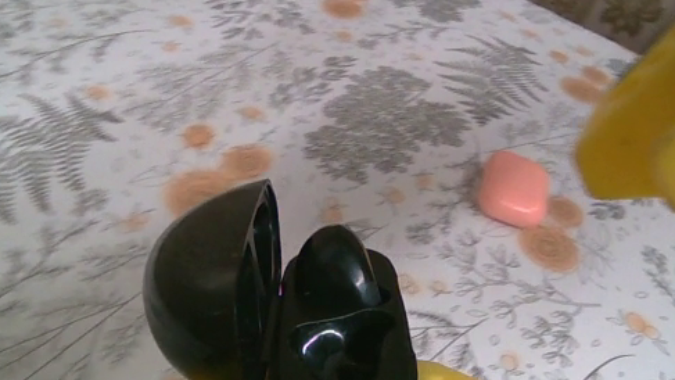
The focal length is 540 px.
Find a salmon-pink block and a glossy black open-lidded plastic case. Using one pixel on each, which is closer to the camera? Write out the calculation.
Salmon-pink block: at (514, 187), depth ≈ 35.2 cm
Glossy black open-lidded plastic case: at (318, 332), depth ≈ 7.8 cm
Compare the depths: 7.8 < 35.2
Answer: glossy black open-lidded plastic case
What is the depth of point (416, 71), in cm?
46.8
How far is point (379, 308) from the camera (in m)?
0.083
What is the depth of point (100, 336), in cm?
25.3
